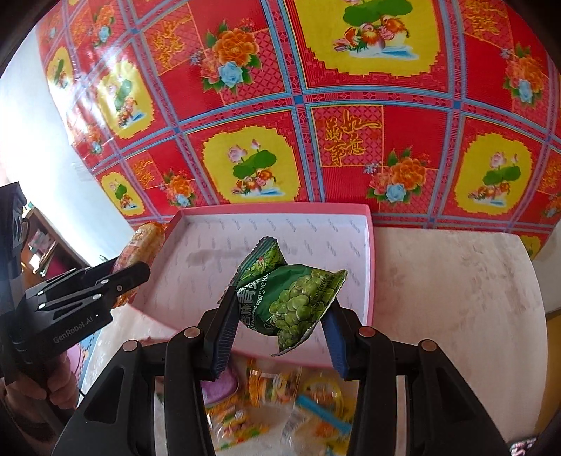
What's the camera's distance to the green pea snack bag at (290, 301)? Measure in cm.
9.6 centimeters, roughly.
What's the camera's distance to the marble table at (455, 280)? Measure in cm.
17.2 centimeters, roughly.
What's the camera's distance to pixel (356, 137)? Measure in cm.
18.1 centimeters, roughly.
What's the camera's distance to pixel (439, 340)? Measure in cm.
14.2 centimeters, roughly.
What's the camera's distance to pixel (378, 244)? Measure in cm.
23.3 centimeters, roughly.
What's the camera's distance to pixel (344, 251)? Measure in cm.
23.2 centimeters, roughly.
